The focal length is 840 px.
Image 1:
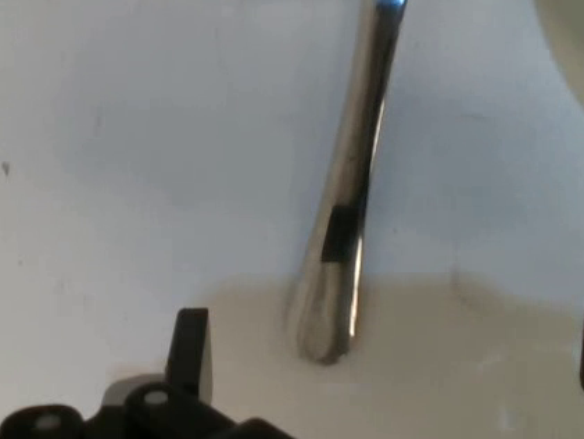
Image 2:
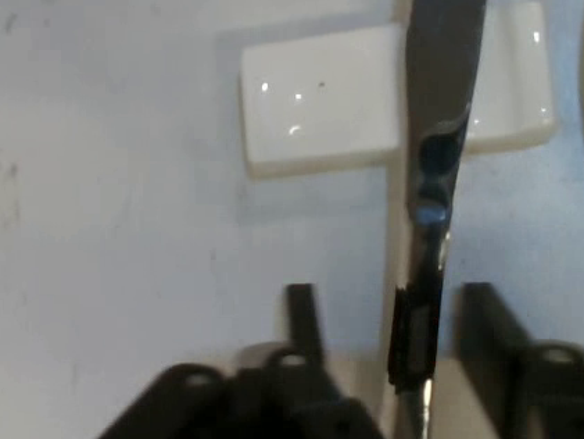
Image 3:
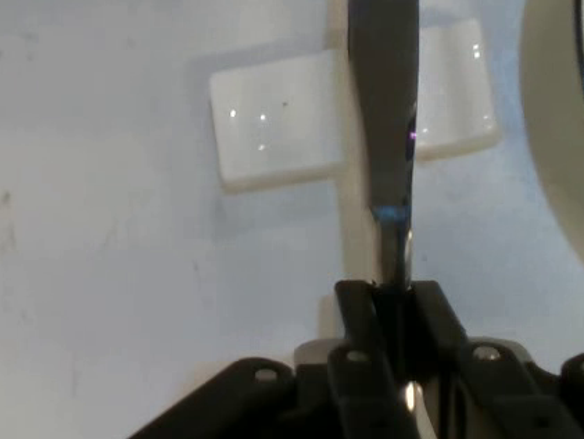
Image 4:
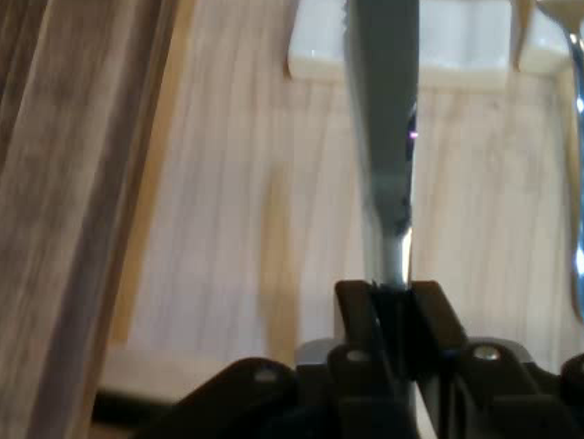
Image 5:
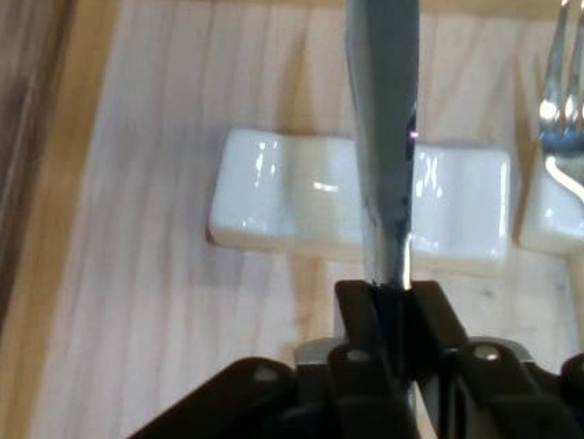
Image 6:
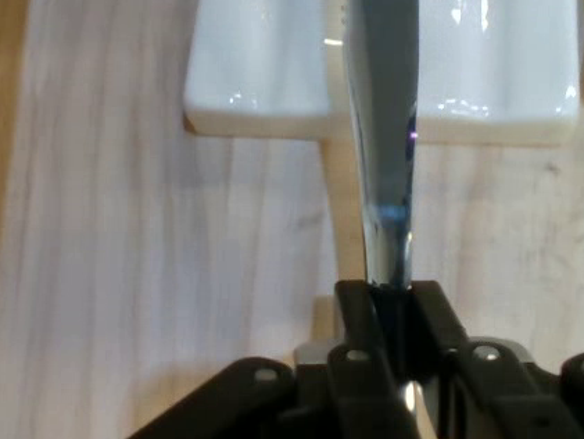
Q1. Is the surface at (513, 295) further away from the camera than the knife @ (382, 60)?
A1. yes

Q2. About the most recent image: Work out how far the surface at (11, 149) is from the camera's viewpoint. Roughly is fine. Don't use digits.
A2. two hundred sixty-two millimetres

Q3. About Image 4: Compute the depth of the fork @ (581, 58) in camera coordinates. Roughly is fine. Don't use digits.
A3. four hundred seven millimetres

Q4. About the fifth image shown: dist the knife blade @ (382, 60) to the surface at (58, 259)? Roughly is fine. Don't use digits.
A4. two hundred seven millimetres

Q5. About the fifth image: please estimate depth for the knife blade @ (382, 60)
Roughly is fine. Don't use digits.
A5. one hundred sixty-three millimetres

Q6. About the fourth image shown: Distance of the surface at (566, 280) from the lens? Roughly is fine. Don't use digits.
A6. three hundred eighty-four millimetres

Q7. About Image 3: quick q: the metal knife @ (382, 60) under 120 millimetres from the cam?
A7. no

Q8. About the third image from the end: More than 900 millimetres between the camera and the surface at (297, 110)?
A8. no

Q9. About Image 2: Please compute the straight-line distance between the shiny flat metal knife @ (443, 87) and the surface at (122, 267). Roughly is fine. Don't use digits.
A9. ninety-eight millimetres

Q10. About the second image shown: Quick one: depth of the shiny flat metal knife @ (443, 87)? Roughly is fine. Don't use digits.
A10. two hundred one millimetres

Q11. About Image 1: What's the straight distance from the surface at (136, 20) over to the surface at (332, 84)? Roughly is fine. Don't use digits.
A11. seventy-one millimetres

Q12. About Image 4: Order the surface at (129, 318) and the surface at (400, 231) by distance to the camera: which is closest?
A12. the surface at (400, 231)

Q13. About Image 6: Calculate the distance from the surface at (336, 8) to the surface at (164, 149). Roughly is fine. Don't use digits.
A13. sixty-seven millimetres

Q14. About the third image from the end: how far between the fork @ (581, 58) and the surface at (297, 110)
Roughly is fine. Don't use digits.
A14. one hundred thirty-seven millimetres

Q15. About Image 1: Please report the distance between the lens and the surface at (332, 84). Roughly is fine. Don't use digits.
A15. two hundred sixty-three millimetres

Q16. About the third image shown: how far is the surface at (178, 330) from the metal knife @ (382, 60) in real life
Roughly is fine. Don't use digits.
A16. one hundred thirteen millimetres

